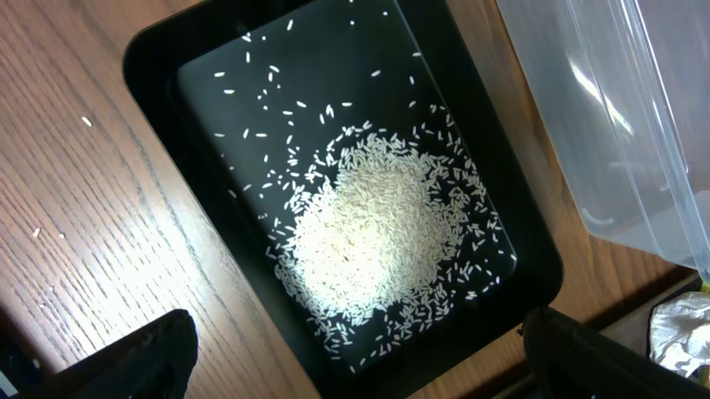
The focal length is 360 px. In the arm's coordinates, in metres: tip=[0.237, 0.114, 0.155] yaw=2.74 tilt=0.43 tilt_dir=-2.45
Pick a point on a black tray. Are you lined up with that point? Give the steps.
Black tray: pixel (166, 49)
Where the gripper would land: (309, 230)
Error right in the image ≈ -0.083 m
Error up in the image ≈ 0.111 m
Image right, in the arm's axes = (cos(yaw), sin(yaw)) = (cos(2.74), sin(2.74)) = (-0.920, 0.391)
Image up, in the arm's axes = (-sin(yaw), cos(yaw)) = (-0.391, -0.920)
Move = error right × image right + error up × image up = -0.083 × (-0.920, 0.391) + 0.111 × (-0.391, -0.920) = (0.033, -0.135) m
New position = tip + move = (0.237, 0.114) + (0.033, -0.135) = (0.270, -0.021) m
Distance to move = √(0.033² + (-0.135)²) = 0.139 m
Lined up (within 0.02 m)? 0.139 ≥ 0.02, so no
